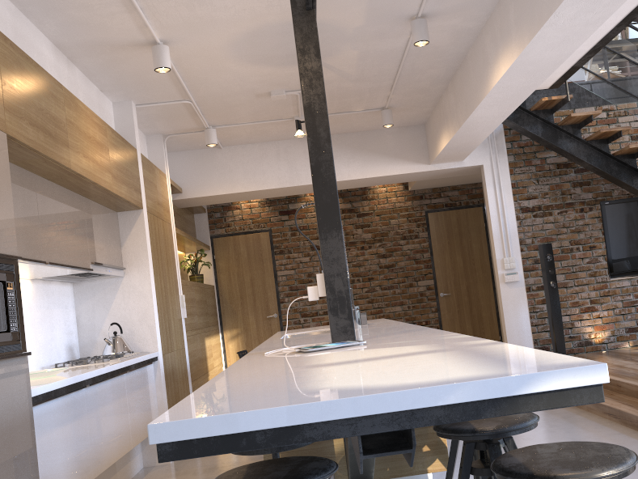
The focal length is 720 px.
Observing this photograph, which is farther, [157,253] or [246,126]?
[246,126]

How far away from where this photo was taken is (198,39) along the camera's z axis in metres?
4.71

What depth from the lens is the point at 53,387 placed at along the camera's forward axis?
134 inches

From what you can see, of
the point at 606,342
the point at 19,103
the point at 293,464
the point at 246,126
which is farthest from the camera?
the point at 606,342

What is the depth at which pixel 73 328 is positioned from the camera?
5563 millimetres

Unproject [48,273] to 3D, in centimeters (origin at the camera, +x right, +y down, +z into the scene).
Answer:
(-168, 21, 456)

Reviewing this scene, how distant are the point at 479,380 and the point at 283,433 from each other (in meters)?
0.36

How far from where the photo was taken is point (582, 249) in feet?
25.1

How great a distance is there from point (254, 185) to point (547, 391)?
658 cm

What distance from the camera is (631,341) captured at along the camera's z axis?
756 cm

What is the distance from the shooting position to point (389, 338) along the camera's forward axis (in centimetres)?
282

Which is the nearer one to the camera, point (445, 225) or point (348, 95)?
point (348, 95)

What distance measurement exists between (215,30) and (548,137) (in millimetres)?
4047

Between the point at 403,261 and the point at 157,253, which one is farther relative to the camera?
the point at 403,261

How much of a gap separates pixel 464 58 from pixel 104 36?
2.74m

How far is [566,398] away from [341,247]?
1765mm

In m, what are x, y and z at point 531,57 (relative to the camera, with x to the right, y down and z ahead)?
(1.31, -1.12, 4.38)

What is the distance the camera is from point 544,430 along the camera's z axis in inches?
194

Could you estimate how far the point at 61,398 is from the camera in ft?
11.9

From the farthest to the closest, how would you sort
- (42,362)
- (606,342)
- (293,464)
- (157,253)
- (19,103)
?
(606,342), (157,253), (42,362), (19,103), (293,464)

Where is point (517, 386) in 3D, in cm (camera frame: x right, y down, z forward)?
(35, 26, 125)

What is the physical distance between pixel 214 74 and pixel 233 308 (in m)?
4.44

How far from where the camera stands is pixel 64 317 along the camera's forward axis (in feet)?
17.7
